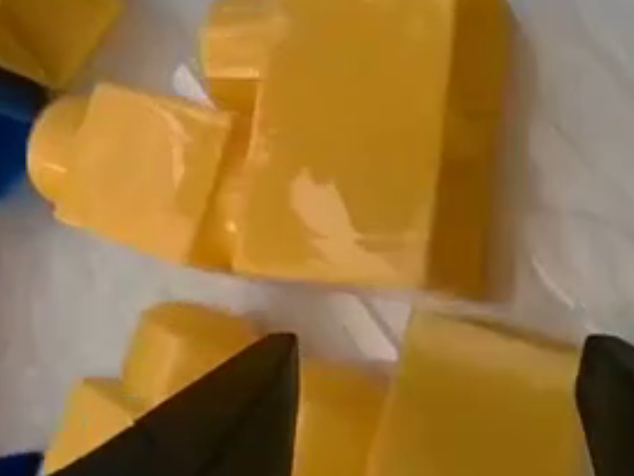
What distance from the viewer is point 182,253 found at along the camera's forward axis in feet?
0.475

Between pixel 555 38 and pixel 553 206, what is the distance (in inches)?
1.35

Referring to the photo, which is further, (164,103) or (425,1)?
(164,103)

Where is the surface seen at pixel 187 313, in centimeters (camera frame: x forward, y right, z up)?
(15.7, -2.7, -1.6)

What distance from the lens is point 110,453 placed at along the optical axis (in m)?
0.072

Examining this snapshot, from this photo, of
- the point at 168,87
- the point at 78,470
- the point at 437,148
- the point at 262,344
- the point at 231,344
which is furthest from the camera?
the point at 168,87

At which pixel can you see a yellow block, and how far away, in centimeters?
(465,465), 11.6 centimeters

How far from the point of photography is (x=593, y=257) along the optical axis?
0.140 meters

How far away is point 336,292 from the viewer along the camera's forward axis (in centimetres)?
16.2

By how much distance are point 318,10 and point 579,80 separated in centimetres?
5.3

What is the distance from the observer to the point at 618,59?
143 mm

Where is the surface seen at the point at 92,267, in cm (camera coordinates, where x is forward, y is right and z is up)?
(19.5, -5.7, -0.7)

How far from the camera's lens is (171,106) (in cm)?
15.1

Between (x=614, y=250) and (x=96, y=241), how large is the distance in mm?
125

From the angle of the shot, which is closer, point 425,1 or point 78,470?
point 78,470

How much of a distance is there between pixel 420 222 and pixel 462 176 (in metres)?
0.015

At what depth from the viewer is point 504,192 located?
0.490 ft

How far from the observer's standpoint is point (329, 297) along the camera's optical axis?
0.536ft
